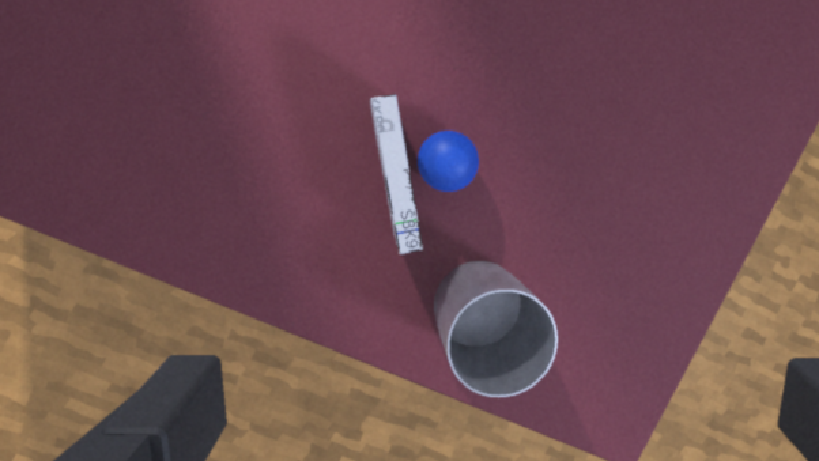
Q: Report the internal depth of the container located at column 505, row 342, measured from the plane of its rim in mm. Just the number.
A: 80
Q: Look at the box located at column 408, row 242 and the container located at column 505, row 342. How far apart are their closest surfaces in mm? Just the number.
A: 39
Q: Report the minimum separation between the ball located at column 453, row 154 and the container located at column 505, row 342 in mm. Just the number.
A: 58
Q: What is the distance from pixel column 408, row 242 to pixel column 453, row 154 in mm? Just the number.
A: 66
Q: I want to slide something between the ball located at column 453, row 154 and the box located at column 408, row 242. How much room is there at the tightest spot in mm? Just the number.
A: 9
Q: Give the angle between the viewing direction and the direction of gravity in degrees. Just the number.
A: 12
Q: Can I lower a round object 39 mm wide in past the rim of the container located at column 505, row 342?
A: yes
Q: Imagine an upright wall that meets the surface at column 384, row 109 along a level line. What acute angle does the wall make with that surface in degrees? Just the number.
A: 90
